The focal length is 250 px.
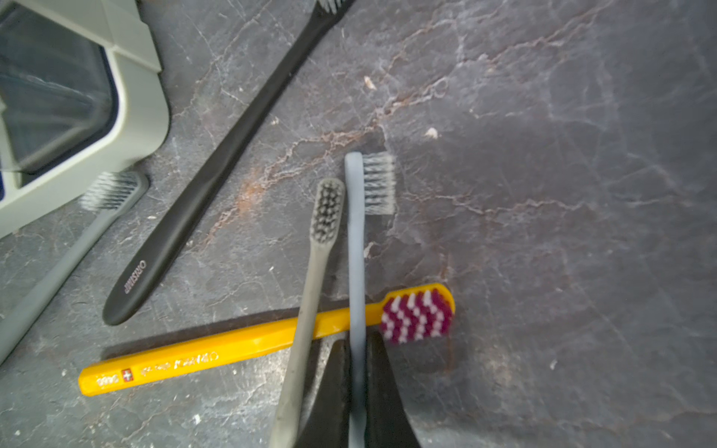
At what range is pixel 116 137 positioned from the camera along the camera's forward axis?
0.103 meters

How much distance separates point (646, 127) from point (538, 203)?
0.037 meters

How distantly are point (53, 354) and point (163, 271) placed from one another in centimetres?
9.3

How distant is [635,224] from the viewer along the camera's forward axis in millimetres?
81

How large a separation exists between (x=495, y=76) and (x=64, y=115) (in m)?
0.171

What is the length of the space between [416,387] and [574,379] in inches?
2.11

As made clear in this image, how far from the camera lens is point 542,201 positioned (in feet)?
0.283

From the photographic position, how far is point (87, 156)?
10.6cm

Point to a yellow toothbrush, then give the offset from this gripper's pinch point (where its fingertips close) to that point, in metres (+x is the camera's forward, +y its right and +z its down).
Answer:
[217, 354], offset (0.014, -0.059, 0.006)

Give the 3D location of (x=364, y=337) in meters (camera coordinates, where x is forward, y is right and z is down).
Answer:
(0.093, 0.004, 0.042)

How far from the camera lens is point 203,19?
11.3 cm

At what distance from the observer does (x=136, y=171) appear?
0.388 ft

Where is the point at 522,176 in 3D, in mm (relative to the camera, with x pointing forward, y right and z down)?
(87, 59, -13)

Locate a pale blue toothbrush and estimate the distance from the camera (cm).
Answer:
[354,233], 9.6 cm

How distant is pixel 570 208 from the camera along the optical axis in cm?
8.5

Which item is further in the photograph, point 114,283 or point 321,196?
point 114,283

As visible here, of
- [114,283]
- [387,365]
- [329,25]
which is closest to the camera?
[387,365]

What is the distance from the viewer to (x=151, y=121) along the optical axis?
4.33 inches

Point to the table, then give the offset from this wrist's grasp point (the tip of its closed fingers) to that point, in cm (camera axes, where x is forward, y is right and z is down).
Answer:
(542, 175), offset (-0.9, 6.5, -6.4)

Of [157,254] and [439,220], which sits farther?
[157,254]
